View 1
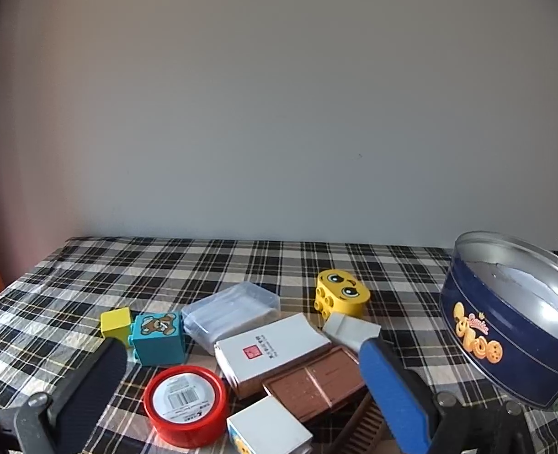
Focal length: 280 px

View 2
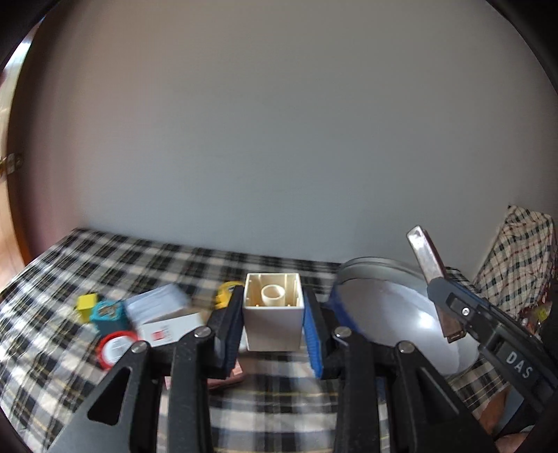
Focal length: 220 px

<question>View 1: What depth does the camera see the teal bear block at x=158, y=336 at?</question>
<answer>~18.4 centimeters</answer>
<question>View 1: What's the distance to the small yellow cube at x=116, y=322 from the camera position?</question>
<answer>~20.2 centimeters</answer>
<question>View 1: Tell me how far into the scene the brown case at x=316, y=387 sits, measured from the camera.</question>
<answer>~16.4 centimeters</answer>
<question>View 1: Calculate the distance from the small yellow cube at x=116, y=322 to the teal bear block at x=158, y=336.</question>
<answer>~5.4 centimeters</answer>
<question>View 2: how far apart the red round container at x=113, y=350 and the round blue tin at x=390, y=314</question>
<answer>~39.6 centimeters</answer>
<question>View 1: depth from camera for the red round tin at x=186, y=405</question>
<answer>~13.7 centimeters</answer>
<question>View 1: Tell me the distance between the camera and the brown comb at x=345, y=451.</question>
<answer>~12.1 centimeters</answer>
